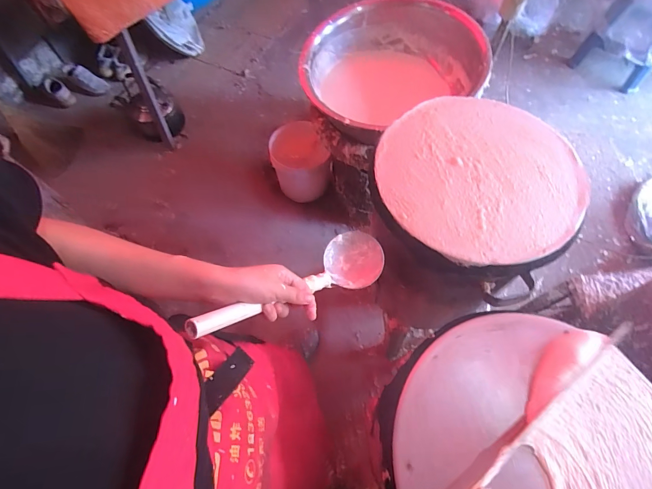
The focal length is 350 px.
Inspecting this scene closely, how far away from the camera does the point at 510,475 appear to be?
44.0cm

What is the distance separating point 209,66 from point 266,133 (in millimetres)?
603

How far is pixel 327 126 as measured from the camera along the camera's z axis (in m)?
1.058

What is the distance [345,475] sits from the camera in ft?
3.723

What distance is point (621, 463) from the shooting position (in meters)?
0.442

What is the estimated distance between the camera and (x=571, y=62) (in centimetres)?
192.2

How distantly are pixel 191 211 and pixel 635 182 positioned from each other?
203.9 cm

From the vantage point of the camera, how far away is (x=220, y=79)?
1.871 meters

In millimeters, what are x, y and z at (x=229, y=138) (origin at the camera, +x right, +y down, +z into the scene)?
(-467, -517, 1710)

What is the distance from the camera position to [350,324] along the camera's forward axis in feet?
4.414

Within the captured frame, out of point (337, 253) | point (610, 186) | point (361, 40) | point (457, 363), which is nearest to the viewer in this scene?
point (457, 363)

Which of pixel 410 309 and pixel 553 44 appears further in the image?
pixel 553 44

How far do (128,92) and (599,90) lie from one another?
243.7 cm

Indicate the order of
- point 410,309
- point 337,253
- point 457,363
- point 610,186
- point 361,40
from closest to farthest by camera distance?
point 457,363 → point 337,253 → point 410,309 → point 361,40 → point 610,186

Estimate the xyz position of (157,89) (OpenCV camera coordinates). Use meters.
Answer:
(-0.759, -0.704, 1.593)

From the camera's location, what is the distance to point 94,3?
109.9 cm

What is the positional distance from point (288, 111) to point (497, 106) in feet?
4.039

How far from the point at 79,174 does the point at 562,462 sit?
2.132 metres

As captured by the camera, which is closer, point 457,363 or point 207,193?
point 457,363

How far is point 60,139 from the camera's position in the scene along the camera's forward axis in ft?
5.933

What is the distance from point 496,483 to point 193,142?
170.7 cm

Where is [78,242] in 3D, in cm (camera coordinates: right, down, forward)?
(-25.5, -0.3, 37.0)

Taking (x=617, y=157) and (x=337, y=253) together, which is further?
(x=617, y=157)
